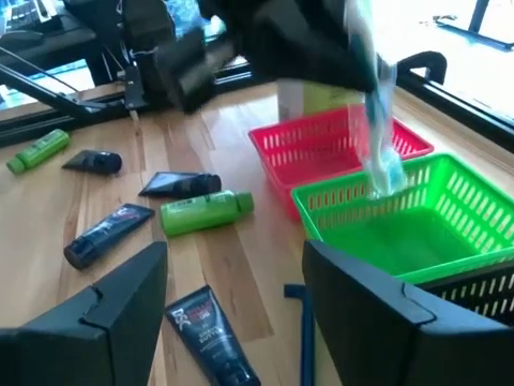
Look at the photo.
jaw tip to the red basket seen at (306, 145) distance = 329 millimetres.
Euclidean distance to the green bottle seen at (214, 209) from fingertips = 246 millimetres.
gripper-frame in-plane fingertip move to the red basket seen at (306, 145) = Right 105 millimetres, down 35 millimetres.
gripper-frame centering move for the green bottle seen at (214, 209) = Left 5 millimetres, down 84 millimetres.
